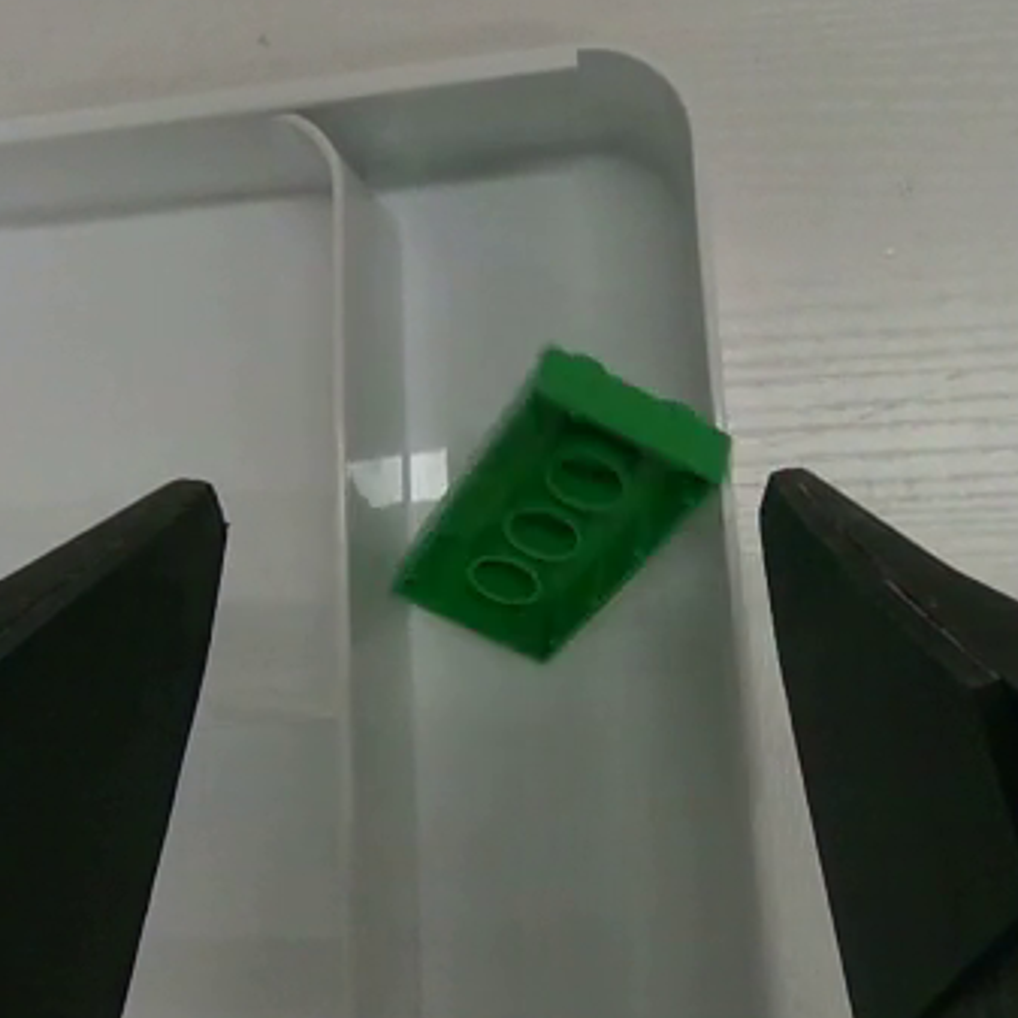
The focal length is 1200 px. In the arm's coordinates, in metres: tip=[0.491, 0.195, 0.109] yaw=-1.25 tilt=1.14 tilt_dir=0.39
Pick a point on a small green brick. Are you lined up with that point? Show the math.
Small green brick: pixel (515, 566)
Going straight down, the gripper lands at: (541, 537)
Gap right in the image ≈ -0.005 m
Gap up in the image ≈ -0.003 m
Image right, in the arm's axes = (cos(yaw), sin(yaw)) = (cos(-1.25), sin(-1.25)) = (0.315, -0.949)
Image up, in the arm's axes = (-sin(yaw), cos(yaw)) = (0.949, 0.315)
Move = gap right * image right + gap up * image up = -0.005 * (0.315, -0.949) + (-0.003) * (0.949, 0.315) = (-0.004, 0.004) m
Target = tip + move = (0.491, 0.195) + (-0.004, 0.004) = (0.487, 0.199) m
Distance to move = sqrt((-0.004)^2 + 0.004^2) = 0.006 m
Lined up (within 0.02 m)? 0.006 < 0.02, so yes
